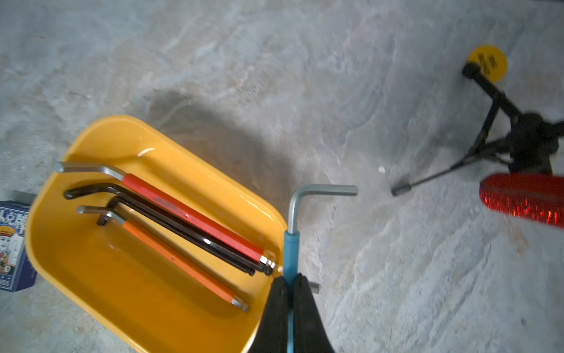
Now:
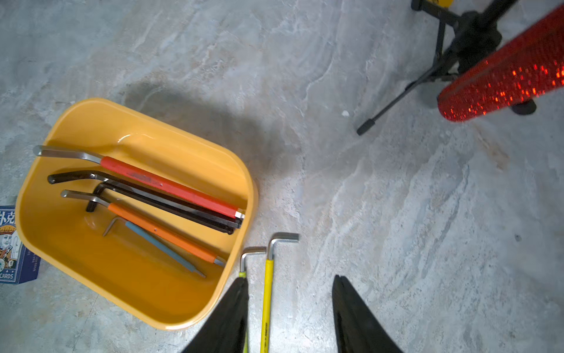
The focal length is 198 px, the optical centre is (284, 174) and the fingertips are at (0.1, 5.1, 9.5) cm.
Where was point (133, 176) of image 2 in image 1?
[156, 201]
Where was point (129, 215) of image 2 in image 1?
[146, 238]
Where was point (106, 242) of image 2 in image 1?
[118, 263]
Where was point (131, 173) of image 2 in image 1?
[155, 198]
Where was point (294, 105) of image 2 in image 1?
[331, 149]
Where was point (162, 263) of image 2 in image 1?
[174, 291]
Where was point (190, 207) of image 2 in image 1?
[213, 242]
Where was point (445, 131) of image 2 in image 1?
[475, 207]
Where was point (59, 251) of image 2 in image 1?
[64, 272]
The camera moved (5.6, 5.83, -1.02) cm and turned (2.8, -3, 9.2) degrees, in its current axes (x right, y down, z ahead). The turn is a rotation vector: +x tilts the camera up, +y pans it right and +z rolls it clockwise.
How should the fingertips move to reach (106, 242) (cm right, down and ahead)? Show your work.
Same point in image 1: (118, 263)
Lens distortion: small
Corrected for the turn = (118, 263) rotated by (-2.8, 3, -9.2) degrees = (147, 296)
Disparity in y = 296 - 242 = 54 px
Pixels from centre = 296 - 174 = 122 px
Depth = (focal length * move down - pixels from centre * move ahead) / disparity = (198 * 5.83 - 122 * (-1.02)) / 54 = (1154.34 - (-124.44)) / 54 = 1278.78 / 54 = 23.7 cm
Right of the camera ~ -21.4 cm
Down from the camera ~ 7.7 cm
Offset = (right, down, depth) - fingertips = (-21.4, 7.7, 23.7) - (0.1, 5.1, 9.5) = (-21.5, 2.6, 14.2) cm
Between the fingers? no
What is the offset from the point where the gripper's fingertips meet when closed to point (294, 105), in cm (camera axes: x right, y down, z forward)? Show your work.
Same point in image 1: (331, 149)
Lens distortion: small
Corrected for the turn = (331, 149) rotated by (-2.8, 3, -9.2) degrees = (338, 150)
Disparity in y = 150 - 105 = 45 px
Pixels from centre = 150 - 174 = -24 px
Depth = (focal length * move down - pixels from centre * move ahead) / disparity = (198 * 5.83 - (-24) * (-1.02)) / 45 = (1154.34 - 24.48) / 45 = 1129.86 / 45 = 25.1 cm
Right of the camera ~ 1.2 cm
Down from the camera ~ -8.2 cm
Offset = (right, down, depth) - fingertips = (1.2, -8.2, 25.1) - (0.1, 5.1, 9.5) = (1.1, -13.3, 15.6) cm
Between the fingers? no
